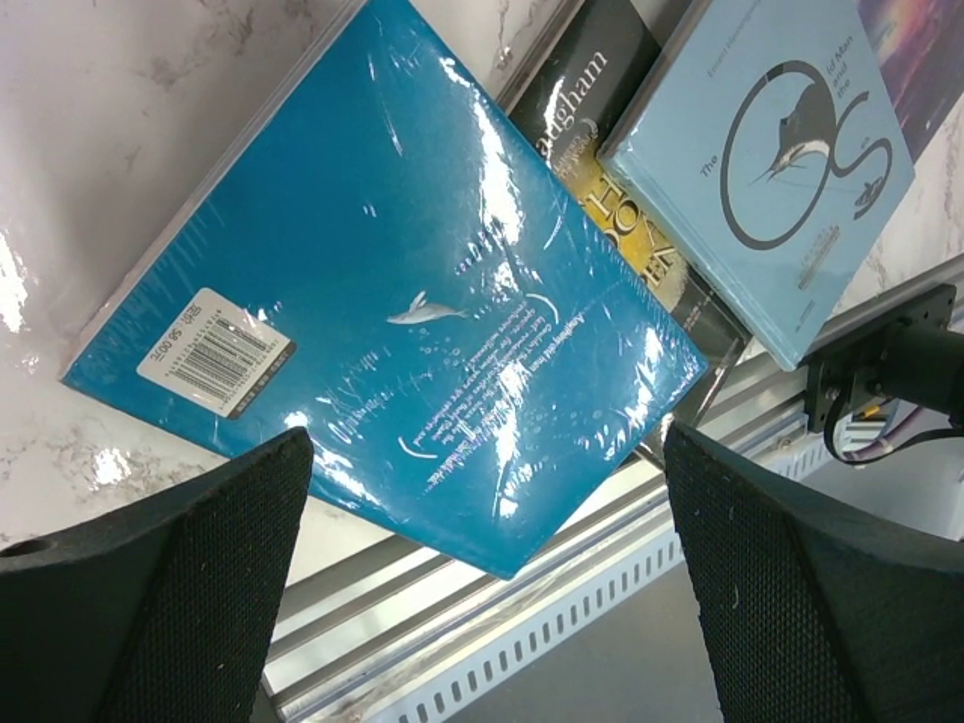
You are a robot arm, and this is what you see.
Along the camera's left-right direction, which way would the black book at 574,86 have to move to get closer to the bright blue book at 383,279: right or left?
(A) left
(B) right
(A) left

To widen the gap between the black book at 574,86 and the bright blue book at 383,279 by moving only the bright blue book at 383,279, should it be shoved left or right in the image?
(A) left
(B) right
(A) left

